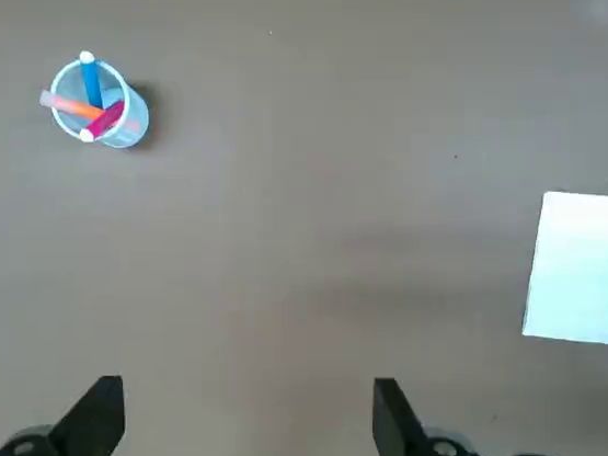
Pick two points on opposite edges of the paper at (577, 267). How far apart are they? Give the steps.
Real size ~ 21.5 cm
Endpoints: (572, 340), (583, 194)
Size in pixels = sqrt((583 - 572)**2 + (340 - 194)**2) = 146 px
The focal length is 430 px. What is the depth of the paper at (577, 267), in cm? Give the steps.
Distance from the camera = focal length * real size / size in pixels = 430 * 21.5 / 146 = 63.3 cm
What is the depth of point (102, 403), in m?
0.123
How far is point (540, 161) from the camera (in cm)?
59.0
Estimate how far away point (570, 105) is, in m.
0.581
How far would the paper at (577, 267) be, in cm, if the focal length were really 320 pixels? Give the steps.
Distance from the camera = focal length * real size / size in pixels = 320 * 21.5 / 146 = 47.1 cm
